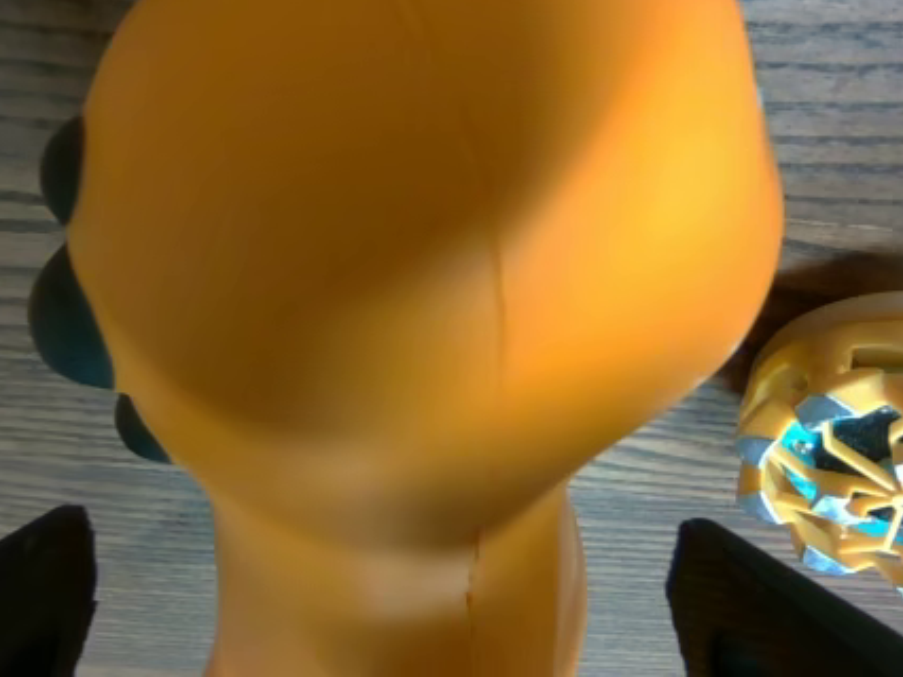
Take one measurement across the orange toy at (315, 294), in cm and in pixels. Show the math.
Real size ≈ 6.6 cm
Opposite edges: (34, 294), (762, 294)
Apparent size = 762 - 34 = 728 px
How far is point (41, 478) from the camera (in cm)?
15.1
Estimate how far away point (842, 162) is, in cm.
10.6
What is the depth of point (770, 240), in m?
0.063
